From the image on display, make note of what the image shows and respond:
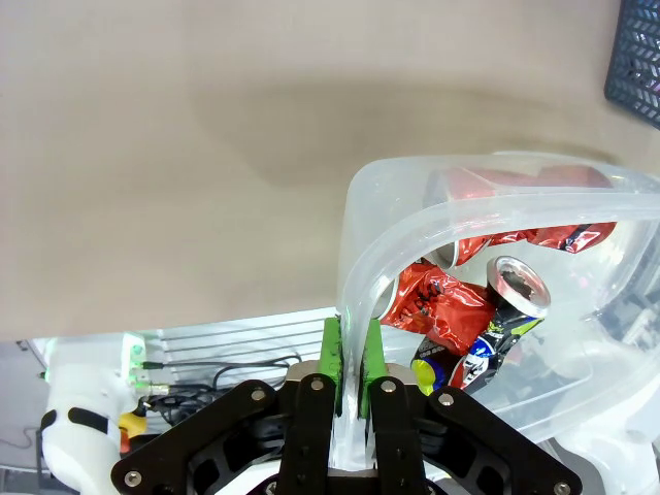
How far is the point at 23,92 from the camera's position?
0.199 meters

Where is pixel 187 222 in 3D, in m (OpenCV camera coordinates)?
(-0.123, -0.030, 0.326)

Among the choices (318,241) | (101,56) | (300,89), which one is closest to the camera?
(101,56)

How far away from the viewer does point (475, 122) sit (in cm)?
32.1

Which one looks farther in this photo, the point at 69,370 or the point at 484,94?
the point at 69,370

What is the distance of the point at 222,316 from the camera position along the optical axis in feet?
1.322

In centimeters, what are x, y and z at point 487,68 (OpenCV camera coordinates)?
(15.0, -16.9, 28.7)

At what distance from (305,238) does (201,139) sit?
0.149 meters

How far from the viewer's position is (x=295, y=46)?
0.263 meters

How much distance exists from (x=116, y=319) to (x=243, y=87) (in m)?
0.263

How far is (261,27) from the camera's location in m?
0.250

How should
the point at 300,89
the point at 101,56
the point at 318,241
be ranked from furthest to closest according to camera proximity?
the point at 318,241, the point at 300,89, the point at 101,56

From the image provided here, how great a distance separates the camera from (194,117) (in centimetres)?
27.6

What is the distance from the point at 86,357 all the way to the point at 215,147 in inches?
15.16

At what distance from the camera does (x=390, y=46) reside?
0.267 meters

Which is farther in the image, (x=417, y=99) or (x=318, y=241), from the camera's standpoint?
(x=318, y=241)

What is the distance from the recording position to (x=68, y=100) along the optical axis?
0.222 meters

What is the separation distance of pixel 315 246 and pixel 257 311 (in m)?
0.102

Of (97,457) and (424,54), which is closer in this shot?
(424,54)

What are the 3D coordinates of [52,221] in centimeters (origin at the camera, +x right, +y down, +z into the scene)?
(-23.5, -3.0, 26.6)

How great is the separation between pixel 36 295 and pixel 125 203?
14.0 centimetres

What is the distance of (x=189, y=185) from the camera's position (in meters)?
0.308

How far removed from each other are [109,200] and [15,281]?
0.134 meters
